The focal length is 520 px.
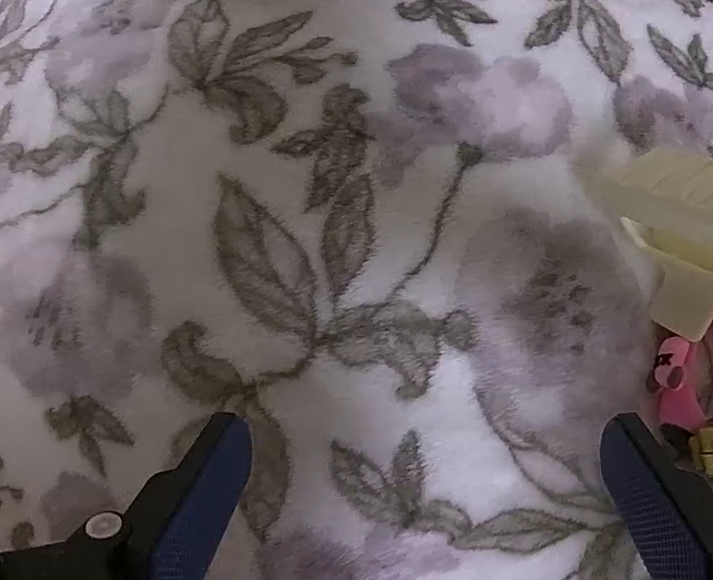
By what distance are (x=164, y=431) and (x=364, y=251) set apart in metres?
0.085

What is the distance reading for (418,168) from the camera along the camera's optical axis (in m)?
0.164

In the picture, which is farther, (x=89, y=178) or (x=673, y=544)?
(x=89, y=178)

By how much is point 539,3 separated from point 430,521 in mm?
192

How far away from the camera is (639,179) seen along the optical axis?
0.133 meters

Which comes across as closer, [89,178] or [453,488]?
[453,488]

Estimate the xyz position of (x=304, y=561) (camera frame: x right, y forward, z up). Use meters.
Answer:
(-0.018, 0.143, -0.083)

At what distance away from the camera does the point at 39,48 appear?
0.188 m

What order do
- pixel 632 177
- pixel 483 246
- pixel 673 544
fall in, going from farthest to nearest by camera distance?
pixel 483 246
pixel 632 177
pixel 673 544

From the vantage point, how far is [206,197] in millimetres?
167

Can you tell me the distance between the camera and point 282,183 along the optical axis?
0.166m

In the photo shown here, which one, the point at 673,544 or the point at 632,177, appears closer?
the point at 673,544

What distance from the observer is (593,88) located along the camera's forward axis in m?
0.166

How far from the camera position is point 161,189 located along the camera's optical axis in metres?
0.169

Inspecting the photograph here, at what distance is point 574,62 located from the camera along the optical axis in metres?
0.169

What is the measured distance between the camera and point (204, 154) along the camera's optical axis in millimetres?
170

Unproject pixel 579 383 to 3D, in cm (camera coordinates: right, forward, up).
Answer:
(6.8, 14.8, -2.9)

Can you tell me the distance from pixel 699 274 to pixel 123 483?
0.634ft

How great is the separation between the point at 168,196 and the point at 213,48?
61 mm

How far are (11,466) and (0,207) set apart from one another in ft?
0.327

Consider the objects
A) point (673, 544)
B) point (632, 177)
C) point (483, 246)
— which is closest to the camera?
point (673, 544)

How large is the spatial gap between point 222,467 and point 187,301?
70 millimetres

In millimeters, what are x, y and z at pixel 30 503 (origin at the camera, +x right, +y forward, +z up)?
(-122, 151, -77)
